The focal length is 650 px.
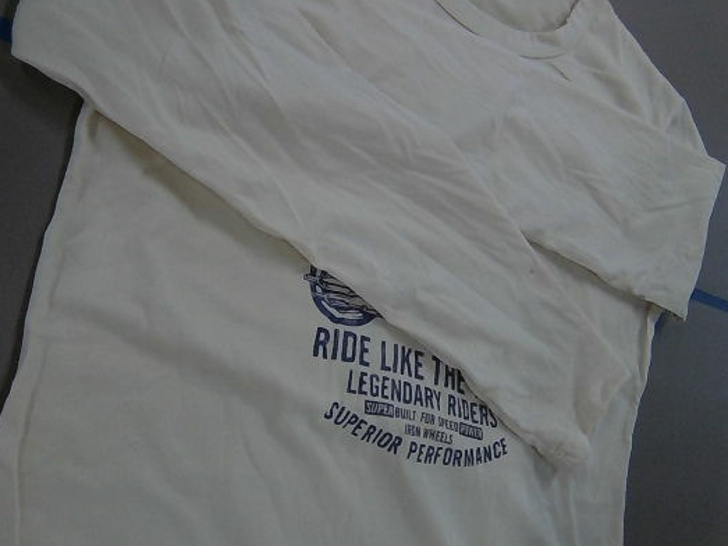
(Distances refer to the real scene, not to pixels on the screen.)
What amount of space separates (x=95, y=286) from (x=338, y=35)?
19.5cm

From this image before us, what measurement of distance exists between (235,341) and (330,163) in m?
0.113

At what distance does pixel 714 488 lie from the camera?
0.518 m

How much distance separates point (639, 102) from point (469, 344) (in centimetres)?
25.7

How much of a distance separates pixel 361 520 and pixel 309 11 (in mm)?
280

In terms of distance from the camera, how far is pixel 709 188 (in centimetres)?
53.6

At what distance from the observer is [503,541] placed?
0.394m

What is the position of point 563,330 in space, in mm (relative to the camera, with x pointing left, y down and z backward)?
(-135, 39, -441)

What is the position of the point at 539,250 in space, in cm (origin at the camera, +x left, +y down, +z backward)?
(-11.8, -1.5, -43.9)

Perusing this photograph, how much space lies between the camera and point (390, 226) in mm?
375

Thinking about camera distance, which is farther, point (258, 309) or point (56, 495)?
point (258, 309)

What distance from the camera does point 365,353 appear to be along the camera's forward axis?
14.02 inches

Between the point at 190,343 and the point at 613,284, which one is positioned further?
the point at 613,284

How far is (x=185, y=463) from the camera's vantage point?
0.300 metres

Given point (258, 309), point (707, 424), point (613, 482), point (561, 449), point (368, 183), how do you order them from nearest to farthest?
point (258, 309) → point (368, 183) → point (561, 449) → point (613, 482) → point (707, 424)

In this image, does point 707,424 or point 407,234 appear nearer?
point 407,234

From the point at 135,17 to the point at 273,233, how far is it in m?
0.121

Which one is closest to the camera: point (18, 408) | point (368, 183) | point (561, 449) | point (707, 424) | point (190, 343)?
point (18, 408)

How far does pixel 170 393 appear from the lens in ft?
0.977

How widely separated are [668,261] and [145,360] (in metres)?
0.393

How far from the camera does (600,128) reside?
0.481 metres

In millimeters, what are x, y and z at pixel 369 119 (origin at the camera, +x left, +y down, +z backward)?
(-3, -89, -375)

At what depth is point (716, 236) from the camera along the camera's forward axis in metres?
0.553
